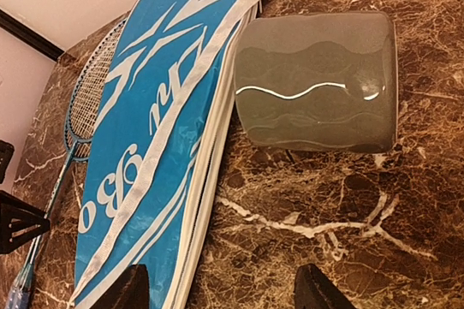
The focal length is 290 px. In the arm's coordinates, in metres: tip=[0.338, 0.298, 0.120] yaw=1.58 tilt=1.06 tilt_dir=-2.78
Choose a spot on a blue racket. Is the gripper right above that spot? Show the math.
Blue racket: pixel (86, 93)
Where the gripper would land: (309, 275)
Offset right in the picture ≈ -0.320 m
Offset up in the picture ≈ 0.271 m
Picture right, in the arm's axes = (cos(yaw), sin(yaw)) = (cos(1.58), sin(1.58)) = (-0.009, 1.000)
Picture up, in the arm's axes = (-sin(yaw), cos(yaw)) = (-1.000, -0.009)
Move = offset right · picture right + offset up · picture up = -0.320 · (-0.009, 1.000) + 0.271 · (-1.000, -0.009) = (-0.268, -0.322) m
New position = tip + move = (0.338, 0.298) + (-0.268, -0.322) = (0.070, -0.024) m
Distance to move = √((-0.268)² + (-0.322)²) = 0.419 m
Lined up (within 0.02 m)? 0.419 ≥ 0.02, so no
